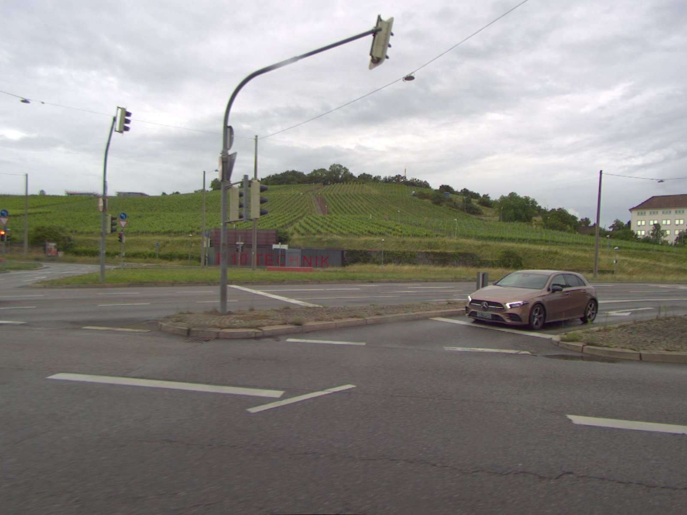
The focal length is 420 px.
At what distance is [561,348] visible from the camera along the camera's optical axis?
806 centimetres

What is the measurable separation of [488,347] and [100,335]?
23.4 feet

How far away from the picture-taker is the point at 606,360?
7.70 m

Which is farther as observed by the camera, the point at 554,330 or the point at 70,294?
the point at 70,294

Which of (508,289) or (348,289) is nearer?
(508,289)

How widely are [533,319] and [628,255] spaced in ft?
263

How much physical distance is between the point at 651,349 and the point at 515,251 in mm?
60030

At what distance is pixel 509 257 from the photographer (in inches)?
2513

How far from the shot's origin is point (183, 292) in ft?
51.3

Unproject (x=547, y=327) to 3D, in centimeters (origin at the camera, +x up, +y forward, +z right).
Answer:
(-160, 1036, 486)

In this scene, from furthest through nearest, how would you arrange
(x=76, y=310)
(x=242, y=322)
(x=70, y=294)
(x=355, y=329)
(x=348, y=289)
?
(x=348, y=289)
(x=70, y=294)
(x=76, y=310)
(x=355, y=329)
(x=242, y=322)

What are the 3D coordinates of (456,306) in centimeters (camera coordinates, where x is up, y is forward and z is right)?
(-144, 1306, 341)

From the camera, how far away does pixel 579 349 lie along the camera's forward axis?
8.06 meters

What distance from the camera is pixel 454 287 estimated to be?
70.4 feet

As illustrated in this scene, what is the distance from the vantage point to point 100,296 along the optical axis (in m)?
13.7

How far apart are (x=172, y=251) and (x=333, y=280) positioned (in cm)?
4514

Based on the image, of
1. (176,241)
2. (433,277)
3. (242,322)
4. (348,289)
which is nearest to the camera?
(242,322)

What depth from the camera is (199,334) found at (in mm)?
8256

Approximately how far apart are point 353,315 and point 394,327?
3.76ft

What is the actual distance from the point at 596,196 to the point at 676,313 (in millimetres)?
40393

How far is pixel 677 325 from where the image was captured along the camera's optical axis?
10251 mm

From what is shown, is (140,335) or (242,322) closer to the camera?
(140,335)

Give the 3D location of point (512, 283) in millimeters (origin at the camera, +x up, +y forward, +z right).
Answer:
(-671, 11368, 4422)
